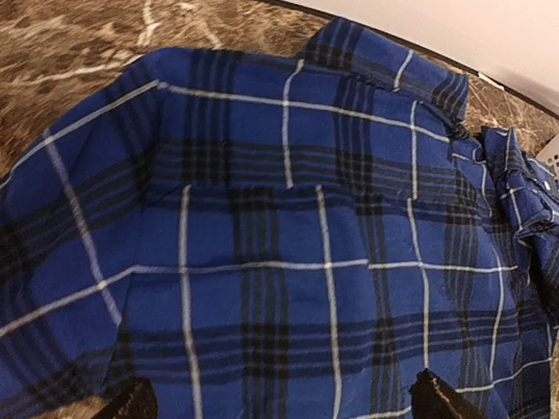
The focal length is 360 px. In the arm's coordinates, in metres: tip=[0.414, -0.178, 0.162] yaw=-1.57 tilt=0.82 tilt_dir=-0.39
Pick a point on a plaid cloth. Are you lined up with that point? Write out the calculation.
Plaid cloth: pixel (269, 237)
Where the gripper would land if lowered straight down: (207, 357)
Offset right in the image ≈ 0.043 m
Offset up in the image ≈ 0.082 m
Image right, in the arm's axes = (cos(yaw), sin(yaw)) = (cos(-1.57), sin(-1.57)) = (0.001, -1.000)
Image up, in the arm's axes = (-sin(yaw), cos(yaw)) = (1.000, 0.001)
Move = offset right · image right + offset up · image up = 0.043 · (0.001, -1.000) + 0.082 · (1.000, 0.001) = (0.082, -0.043) m
Target = tip + move = (0.414, -0.178) + (0.082, -0.043) = (0.496, -0.221) m
Length of the move = √(0.082² + (-0.043)²) = 0.093 m
Lined up (within 0.02 m)? 0.093 ≥ 0.02, so no
